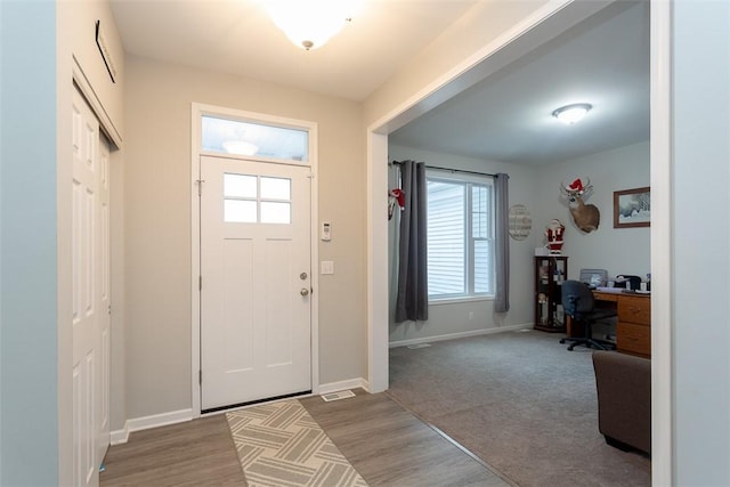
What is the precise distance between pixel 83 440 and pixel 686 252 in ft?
8.31

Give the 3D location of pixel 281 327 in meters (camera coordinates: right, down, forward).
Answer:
(-0.72, 0.73, 3.03)

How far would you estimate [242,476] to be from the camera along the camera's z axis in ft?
6.59

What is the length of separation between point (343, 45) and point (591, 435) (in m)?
3.19

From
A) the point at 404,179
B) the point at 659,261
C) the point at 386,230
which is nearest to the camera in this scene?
the point at 659,261

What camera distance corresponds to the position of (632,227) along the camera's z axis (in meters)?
4.79

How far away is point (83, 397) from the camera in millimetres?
1666

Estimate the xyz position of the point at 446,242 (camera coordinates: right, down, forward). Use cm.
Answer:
(123, -2, 530)

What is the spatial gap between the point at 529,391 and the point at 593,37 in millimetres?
2860

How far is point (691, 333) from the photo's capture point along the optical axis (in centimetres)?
108

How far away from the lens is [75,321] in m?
1.54

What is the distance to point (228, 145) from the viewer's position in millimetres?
2879

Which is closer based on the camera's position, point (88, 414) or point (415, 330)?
point (88, 414)

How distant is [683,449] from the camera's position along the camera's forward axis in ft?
3.59

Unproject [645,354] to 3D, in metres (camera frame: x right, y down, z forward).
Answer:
(3.16, 1.25, 3.96)

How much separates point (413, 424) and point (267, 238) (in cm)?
186

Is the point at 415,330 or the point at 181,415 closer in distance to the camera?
the point at 181,415

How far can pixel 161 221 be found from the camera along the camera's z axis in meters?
2.60

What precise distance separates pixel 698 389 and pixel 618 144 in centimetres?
478

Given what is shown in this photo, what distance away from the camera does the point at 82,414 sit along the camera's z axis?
164 centimetres

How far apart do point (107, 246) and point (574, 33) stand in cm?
332

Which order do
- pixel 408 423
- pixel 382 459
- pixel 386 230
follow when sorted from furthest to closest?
pixel 386 230 > pixel 408 423 > pixel 382 459
